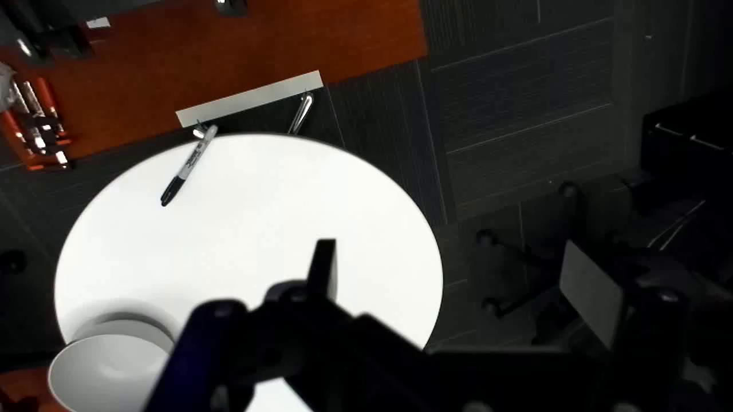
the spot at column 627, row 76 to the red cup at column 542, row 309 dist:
not in the image
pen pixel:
column 189, row 165
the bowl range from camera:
2.2 feet
